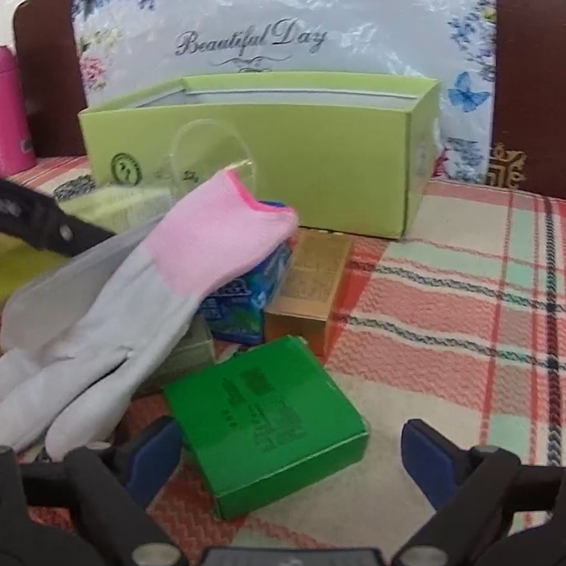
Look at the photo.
**On the screen, which way vertically is the brown box at [299, 310] from the small dark-green box at [265, 421]? Up or down?**
up

**Is the width of the small dark-green box at [265, 421] smaller than 120 mm? True or false?**
True.

**If the robot picked up the light-green box at [341, 147] and carried it to the small dark-green box at [265, 421], would that object end up farther from the camera or closer to it than where it started?**
closer

